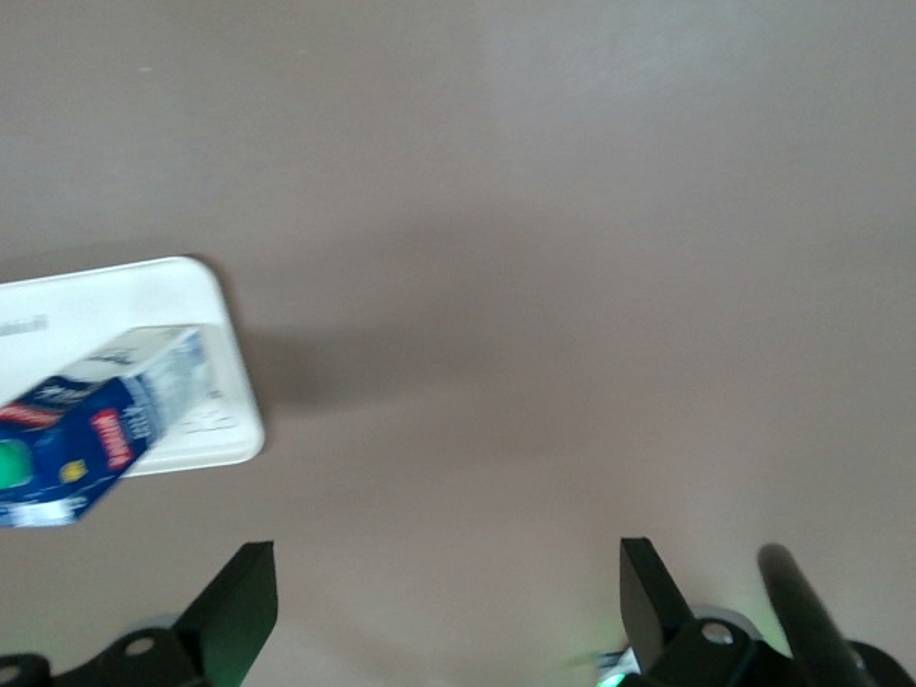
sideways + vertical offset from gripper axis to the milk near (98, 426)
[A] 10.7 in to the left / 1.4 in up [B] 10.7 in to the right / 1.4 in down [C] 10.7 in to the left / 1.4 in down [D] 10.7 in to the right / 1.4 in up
[C] 10.7 in to the left / 1.4 in down
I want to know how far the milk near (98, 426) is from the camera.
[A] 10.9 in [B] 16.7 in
[B] 16.7 in
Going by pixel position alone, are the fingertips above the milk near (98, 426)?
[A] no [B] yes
[A] no
